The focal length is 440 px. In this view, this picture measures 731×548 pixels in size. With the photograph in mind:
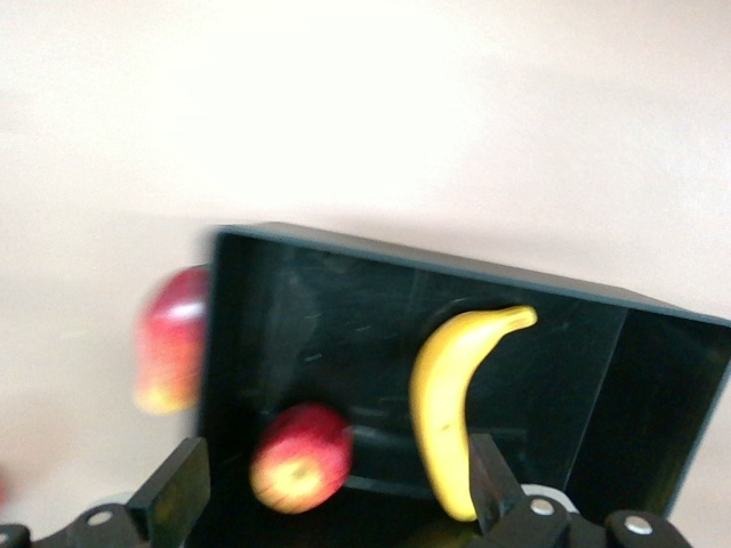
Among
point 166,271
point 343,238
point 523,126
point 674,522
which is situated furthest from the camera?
point 674,522

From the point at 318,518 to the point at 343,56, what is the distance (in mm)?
359

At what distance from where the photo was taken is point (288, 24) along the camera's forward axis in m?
0.311

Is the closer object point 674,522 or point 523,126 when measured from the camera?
point 523,126

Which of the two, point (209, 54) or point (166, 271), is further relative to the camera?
point (166, 271)

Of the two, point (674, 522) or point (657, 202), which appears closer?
point (657, 202)

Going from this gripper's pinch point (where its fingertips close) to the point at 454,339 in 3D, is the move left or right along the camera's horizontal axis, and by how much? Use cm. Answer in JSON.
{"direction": "right", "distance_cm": 7.4}

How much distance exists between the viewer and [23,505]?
0.415 m

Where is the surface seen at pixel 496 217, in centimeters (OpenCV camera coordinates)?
(9.9, -4.8, 34.6)

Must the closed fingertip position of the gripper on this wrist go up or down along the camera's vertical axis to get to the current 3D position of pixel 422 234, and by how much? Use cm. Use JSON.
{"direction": "up", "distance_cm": 9.7}

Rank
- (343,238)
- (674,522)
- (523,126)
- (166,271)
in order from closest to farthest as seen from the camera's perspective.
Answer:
1. (343,238)
2. (523,126)
3. (166,271)
4. (674,522)

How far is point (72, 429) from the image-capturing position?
39.5 centimetres

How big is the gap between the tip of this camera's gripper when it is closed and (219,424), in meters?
0.192

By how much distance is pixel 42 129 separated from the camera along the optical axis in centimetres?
32.9

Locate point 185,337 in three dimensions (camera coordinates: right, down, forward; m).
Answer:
(-0.130, 0.041, 0.313)

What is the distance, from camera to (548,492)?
398mm

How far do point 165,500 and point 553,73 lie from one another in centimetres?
34.6

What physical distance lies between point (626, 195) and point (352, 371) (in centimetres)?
26.1

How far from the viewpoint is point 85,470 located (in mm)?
406

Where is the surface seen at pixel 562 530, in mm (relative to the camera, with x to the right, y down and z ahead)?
(43, 55, 97)

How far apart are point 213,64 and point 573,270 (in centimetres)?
31.8

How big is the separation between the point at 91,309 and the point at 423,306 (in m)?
0.276

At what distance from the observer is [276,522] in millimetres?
349

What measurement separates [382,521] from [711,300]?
1.077ft

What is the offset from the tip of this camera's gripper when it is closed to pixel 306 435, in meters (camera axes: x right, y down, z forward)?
(-0.036, 0.055, 0.166)

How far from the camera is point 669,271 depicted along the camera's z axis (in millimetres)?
356

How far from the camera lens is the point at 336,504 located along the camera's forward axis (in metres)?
0.378
